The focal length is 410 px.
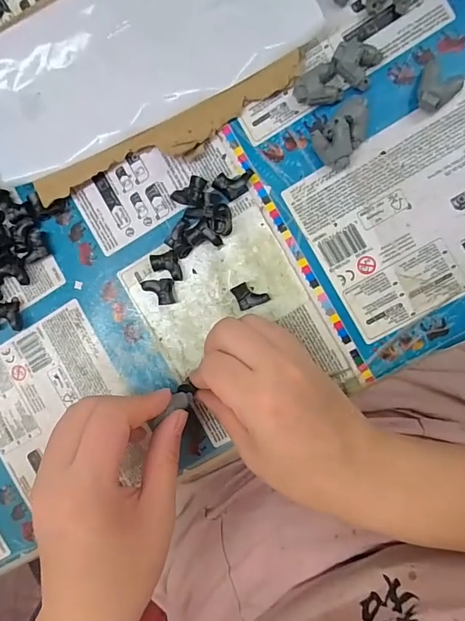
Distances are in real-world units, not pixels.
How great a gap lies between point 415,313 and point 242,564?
0.228 meters

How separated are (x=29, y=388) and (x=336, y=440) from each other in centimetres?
21.1

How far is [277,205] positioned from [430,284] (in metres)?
0.104

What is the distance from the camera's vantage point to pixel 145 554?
0.199m

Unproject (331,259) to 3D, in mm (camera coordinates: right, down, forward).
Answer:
(62, -31, 253)

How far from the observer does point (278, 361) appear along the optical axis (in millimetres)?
211

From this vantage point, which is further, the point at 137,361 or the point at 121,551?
the point at 137,361

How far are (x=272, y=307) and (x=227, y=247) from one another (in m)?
0.047

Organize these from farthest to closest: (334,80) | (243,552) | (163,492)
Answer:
(243,552) > (334,80) > (163,492)

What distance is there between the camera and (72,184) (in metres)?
0.260

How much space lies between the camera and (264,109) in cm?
25.1

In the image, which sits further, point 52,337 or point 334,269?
point 52,337

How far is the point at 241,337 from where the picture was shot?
22.5 centimetres

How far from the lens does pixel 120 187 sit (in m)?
0.267

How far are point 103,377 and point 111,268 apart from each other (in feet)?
0.242

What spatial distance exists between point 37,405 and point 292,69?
27.4 cm

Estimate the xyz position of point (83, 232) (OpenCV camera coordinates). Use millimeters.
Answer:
(-99, -52, 271)

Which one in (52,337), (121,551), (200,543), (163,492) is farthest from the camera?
(200,543)

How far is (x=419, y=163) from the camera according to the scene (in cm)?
24.0

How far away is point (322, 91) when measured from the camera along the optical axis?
0.769ft

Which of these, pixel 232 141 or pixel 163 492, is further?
pixel 232 141

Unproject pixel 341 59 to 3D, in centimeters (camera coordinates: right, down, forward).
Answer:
(6.2, -14.3, 23.3)

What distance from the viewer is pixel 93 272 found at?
0.273 m
